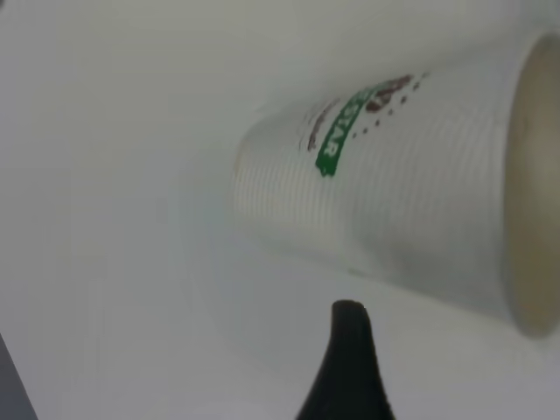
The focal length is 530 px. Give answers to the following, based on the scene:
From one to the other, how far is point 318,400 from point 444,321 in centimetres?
19.8

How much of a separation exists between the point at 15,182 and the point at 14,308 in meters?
0.129

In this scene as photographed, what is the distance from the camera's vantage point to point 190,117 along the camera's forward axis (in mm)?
333

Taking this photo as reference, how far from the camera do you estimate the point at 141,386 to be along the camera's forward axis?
42.3cm

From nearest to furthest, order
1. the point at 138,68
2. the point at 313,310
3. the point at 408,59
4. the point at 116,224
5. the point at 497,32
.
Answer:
the point at 497,32 < the point at 408,59 < the point at 313,310 < the point at 138,68 < the point at 116,224

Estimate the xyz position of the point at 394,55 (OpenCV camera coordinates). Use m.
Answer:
(0.051, -0.076, 0.253)

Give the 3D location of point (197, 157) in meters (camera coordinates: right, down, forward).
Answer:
(-0.056, -0.037, 0.338)

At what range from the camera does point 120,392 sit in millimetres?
441

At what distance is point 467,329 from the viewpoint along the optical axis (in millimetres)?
261

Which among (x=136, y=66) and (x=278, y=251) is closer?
(x=278, y=251)

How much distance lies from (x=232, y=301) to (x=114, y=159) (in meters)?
0.134

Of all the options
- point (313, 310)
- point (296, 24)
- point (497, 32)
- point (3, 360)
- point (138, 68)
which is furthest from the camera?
point (3, 360)

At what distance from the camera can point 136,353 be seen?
0.417m

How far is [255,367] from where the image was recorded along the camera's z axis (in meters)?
0.348

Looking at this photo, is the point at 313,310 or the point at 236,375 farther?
the point at 236,375

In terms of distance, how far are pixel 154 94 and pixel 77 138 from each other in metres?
0.090

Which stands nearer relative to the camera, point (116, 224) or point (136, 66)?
point (136, 66)

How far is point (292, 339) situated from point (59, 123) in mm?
242

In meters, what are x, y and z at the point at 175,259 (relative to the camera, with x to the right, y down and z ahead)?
(-0.076, 0.030, 0.370)

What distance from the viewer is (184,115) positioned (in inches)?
13.22

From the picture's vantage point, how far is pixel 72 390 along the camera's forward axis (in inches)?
19.01

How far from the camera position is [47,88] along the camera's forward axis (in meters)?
0.406

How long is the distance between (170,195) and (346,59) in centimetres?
15.5
